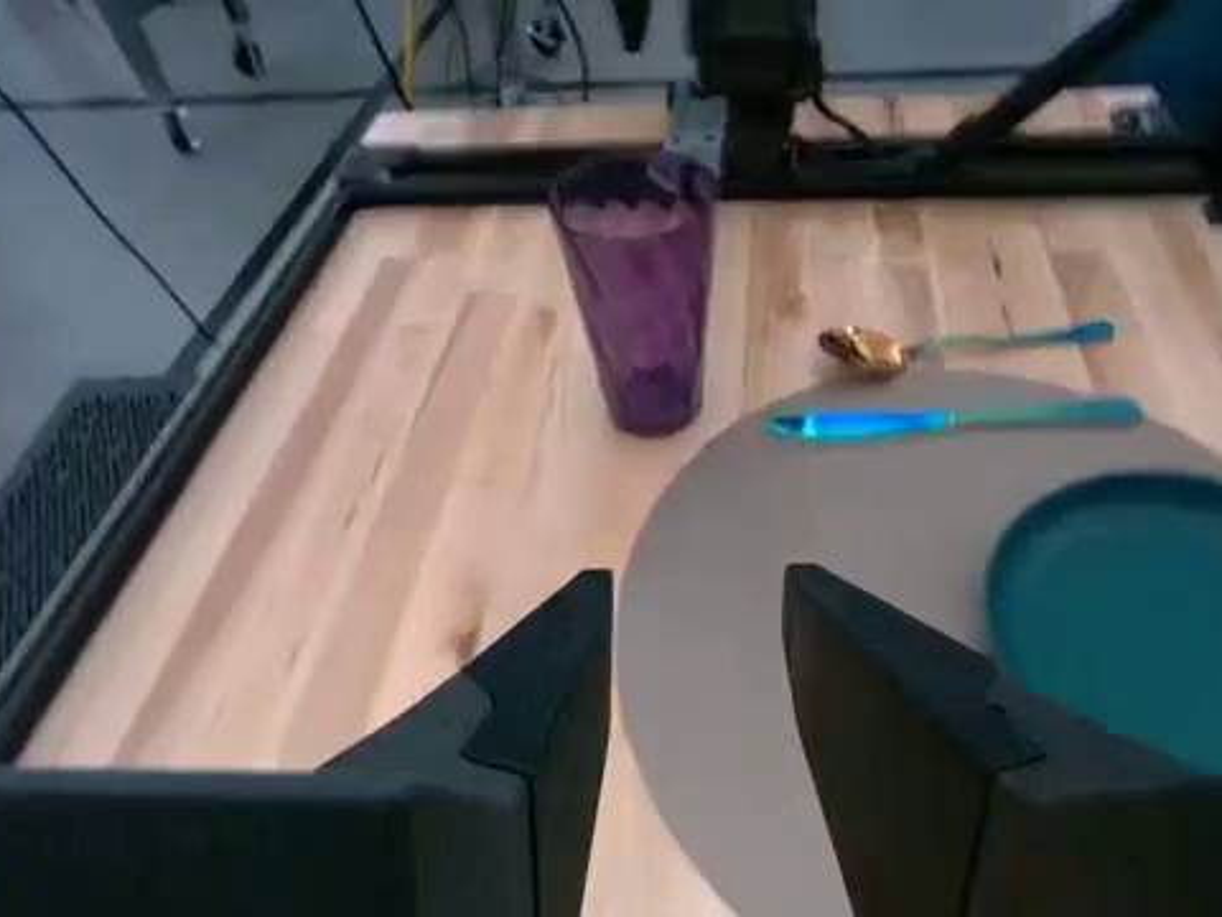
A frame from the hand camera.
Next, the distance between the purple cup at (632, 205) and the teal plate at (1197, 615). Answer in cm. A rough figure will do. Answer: 36 centimetres
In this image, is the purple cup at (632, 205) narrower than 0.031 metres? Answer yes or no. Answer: no
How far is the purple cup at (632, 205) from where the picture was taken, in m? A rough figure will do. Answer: 0.47 metres
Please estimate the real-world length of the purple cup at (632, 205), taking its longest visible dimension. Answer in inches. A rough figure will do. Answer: 6 inches
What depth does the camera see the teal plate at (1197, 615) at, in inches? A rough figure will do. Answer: 16 inches
